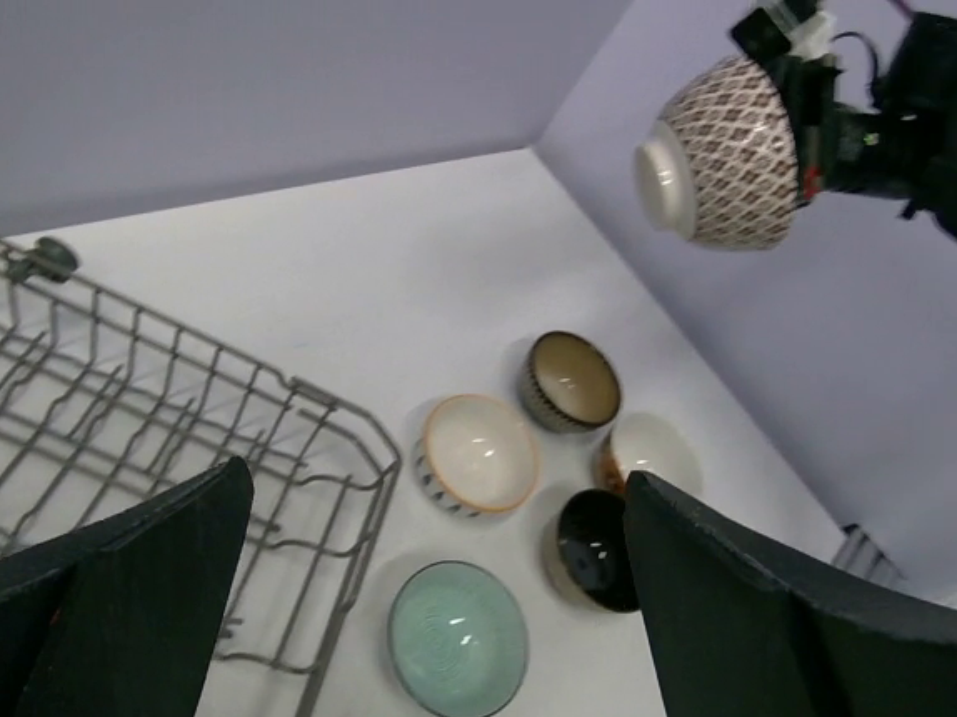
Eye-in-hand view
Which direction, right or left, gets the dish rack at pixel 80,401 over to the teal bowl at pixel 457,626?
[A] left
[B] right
B
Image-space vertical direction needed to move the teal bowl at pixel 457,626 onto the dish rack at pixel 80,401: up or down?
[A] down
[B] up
B
